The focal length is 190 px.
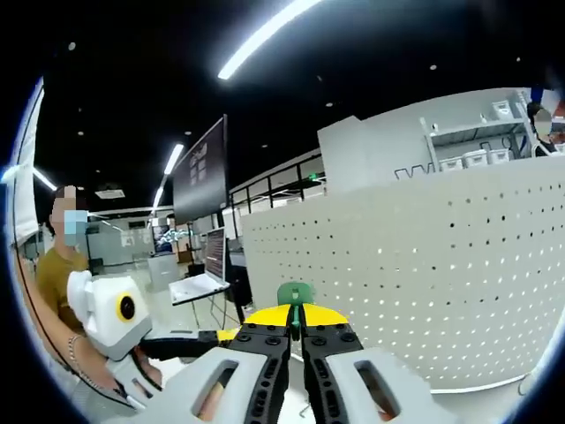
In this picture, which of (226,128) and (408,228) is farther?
(226,128)

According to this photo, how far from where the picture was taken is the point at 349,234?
0.874 ft

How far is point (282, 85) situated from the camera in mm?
1960

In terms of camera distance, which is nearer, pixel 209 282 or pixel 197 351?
pixel 197 351

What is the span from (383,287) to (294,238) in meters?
0.180

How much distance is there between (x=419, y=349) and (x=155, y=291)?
161.25 inches

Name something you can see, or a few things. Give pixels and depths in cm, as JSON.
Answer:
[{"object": "green hook", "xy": [295, 292], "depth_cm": 12.2}]

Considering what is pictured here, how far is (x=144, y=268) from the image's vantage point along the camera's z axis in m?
3.820

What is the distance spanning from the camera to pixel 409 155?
2.152 meters

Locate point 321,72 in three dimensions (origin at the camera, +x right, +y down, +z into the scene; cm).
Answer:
(34.6, -175.7, 175.7)

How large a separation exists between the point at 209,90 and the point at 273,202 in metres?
3.173

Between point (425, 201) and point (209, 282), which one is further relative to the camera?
point (209, 282)

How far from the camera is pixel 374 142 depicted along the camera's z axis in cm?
247.2

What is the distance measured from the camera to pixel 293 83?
6.360 ft

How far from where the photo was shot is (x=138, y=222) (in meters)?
4.145

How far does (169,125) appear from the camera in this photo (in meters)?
2.179

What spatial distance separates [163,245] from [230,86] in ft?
13.058

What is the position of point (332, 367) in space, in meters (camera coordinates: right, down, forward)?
(0.013, 0.050, 0.047)
